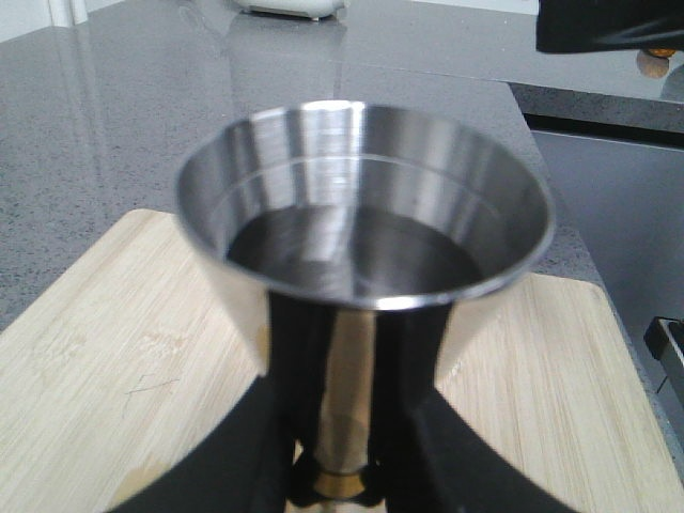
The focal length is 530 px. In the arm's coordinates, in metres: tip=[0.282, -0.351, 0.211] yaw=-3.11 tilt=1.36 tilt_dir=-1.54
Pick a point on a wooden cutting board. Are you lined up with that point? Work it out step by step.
Wooden cutting board: pixel (124, 363)
Spot straight below the gripper: (340, 384)
Offset right in the image: about -0.086 m
Offset up in the image: about 0.076 m
Image right, in the arm's axes = (cos(yaw), sin(yaw)) = (cos(-3.11), sin(-3.11)) = (-1.000, -0.032)
Image up, in the arm's axes = (-sin(yaw), cos(yaw)) = (0.032, -1.000)
Move = offset right * image right + offset up * image up = -0.086 * (-1.000, -0.032) + 0.076 * (0.032, -1.000) = (0.088, -0.073) m
Target = tip + move = (0.282, -0.351) + (0.088, -0.073) = (0.370, -0.424) m
Length of the move = sqrt(0.088^2 + (-0.073)^2) = 0.114 m
Lined up (within 0.02 m)? 0.114 >= 0.02, so no
